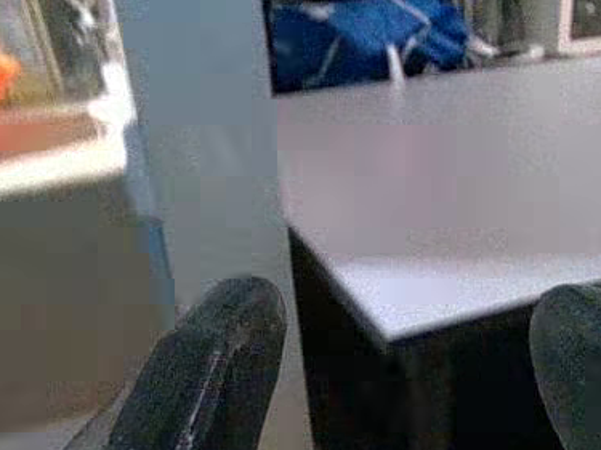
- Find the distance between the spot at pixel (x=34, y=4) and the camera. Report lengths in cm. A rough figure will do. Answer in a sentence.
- The distance between the lens and the spot at pixel (x=34, y=4) is 68 centimeters.
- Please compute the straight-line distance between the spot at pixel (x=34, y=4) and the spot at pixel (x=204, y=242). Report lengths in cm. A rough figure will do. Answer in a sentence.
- A string stretched from the spot at pixel (x=34, y=4) to the spot at pixel (x=204, y=242) would measure 38 centimeters.
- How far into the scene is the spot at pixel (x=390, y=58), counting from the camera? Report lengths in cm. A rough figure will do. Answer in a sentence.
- The estimated depth of the spot at pixel (x=390, y=58) from the camera is 101 centimeters.
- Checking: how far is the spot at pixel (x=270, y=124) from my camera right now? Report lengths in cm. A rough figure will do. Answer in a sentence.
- From the lens, the spot at pixel (x=270, y=124) is about 43 centimeters away.
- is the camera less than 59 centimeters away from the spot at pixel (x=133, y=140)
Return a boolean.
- True
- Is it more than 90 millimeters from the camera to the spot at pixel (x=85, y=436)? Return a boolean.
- False
